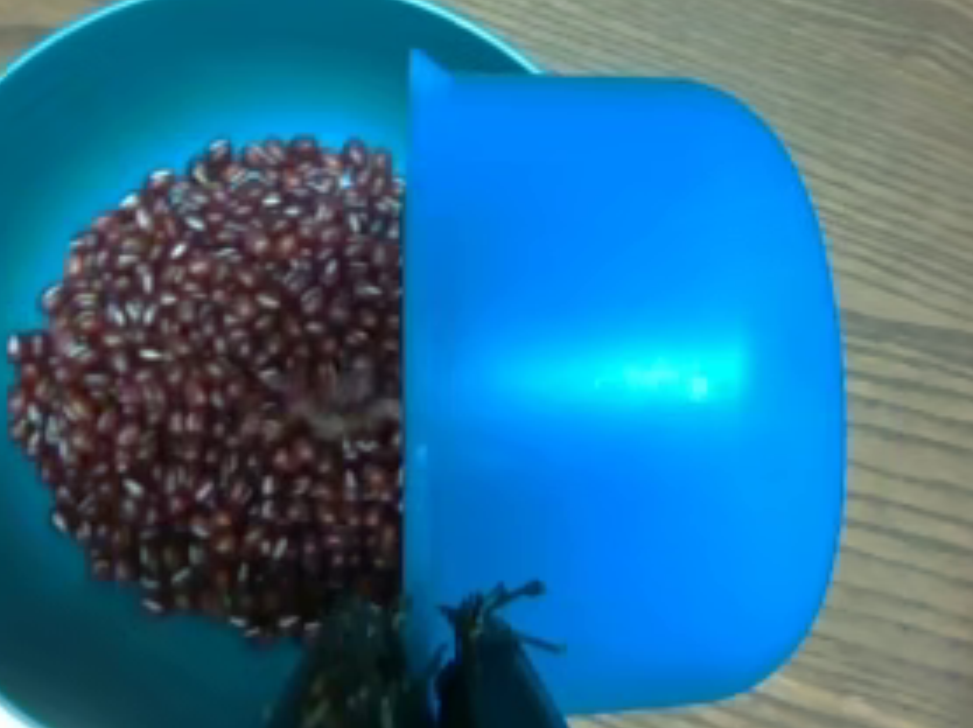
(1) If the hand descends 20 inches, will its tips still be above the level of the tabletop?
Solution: No.
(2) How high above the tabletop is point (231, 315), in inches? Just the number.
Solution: 2.0
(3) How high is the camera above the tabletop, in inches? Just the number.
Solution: 13.2
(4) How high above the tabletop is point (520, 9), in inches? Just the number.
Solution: 0.0
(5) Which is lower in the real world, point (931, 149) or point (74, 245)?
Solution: point (931, 149)
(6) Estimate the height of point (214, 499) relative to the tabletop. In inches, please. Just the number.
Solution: 2.0
